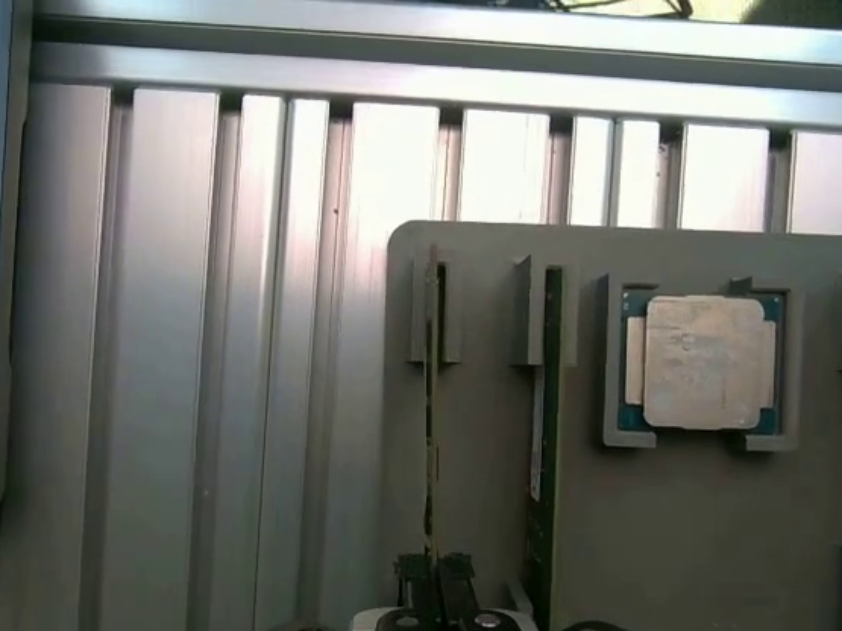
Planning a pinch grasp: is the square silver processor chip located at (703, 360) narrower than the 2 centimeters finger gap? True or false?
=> false
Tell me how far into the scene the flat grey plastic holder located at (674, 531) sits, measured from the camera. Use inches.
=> Depth: 8.1 inches.
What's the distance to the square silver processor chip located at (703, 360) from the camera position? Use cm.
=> Close to 19.3 centimeters.
